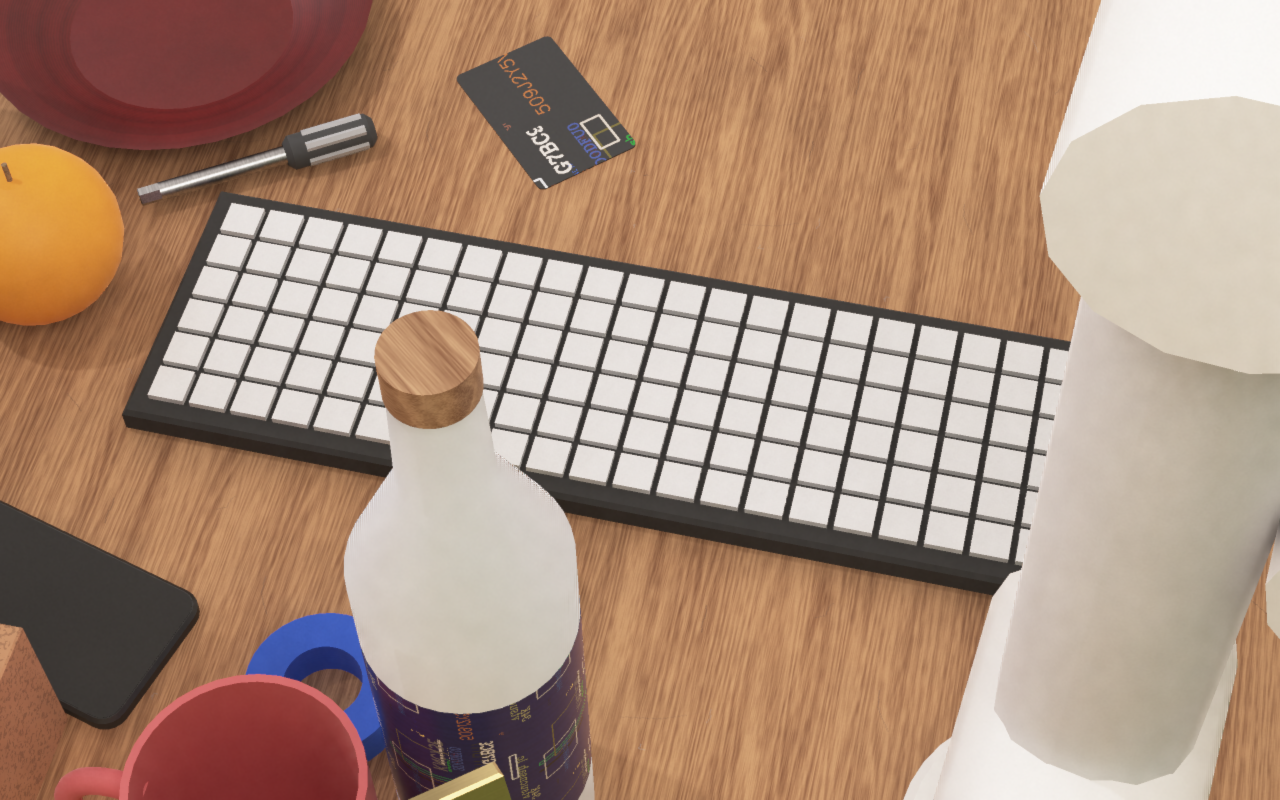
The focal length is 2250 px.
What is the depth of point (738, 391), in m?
0.98
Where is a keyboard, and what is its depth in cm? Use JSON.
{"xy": [624, 389], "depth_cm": 97.8}
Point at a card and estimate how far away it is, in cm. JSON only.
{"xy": [545, 112], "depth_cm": 109.2}
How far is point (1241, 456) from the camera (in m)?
0.56
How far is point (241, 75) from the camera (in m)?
1.10
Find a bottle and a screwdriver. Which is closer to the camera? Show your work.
Bottle: at (465, 586), depth ≈ 69.7 cm
Screwdriver: at (290, 153), depth ≈ 106.2 cm
Depths: 69.7 < 106.2
Closer to the camera: bottle
